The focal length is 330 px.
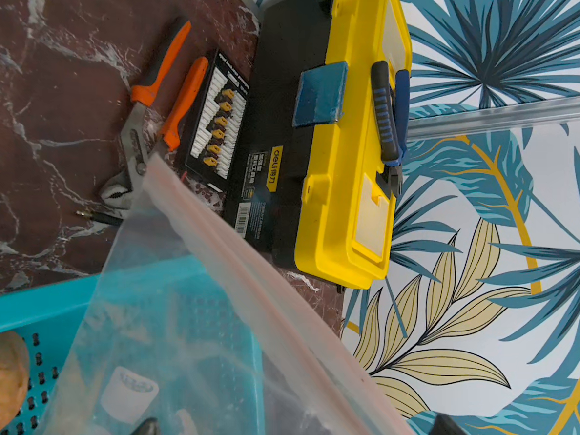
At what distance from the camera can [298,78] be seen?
39.9 centimetres

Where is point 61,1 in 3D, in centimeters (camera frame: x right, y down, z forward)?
(-18.4, -16.2, 28.0)

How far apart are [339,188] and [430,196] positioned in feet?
1.605

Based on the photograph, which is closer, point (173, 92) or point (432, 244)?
point (173, 92)

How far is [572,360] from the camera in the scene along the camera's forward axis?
1.793 feet

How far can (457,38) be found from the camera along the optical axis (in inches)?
21.07

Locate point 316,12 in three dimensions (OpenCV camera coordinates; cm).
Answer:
(3.2, -23.1, 41.7)

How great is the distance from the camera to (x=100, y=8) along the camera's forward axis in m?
0.306

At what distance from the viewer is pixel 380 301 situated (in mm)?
751

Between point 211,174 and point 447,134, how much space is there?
23.03 inches

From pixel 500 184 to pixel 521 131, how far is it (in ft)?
0.360

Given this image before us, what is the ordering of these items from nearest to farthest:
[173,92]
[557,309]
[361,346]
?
[173,92], [557,309], [361,346]

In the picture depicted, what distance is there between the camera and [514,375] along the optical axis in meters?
0.584

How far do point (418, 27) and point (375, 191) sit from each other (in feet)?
0.976

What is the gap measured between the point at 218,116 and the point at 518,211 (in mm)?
601

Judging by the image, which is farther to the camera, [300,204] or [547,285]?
[547,285]

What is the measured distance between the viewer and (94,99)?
0.300 meters

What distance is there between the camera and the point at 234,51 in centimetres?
44.8

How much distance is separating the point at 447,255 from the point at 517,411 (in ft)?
0.968

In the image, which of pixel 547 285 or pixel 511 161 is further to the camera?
pixel 511 161

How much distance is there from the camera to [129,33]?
328mm

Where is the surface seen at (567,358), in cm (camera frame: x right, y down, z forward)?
(48.8, 23.3, 55.1)

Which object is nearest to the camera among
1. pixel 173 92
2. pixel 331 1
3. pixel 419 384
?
pixel 173 92
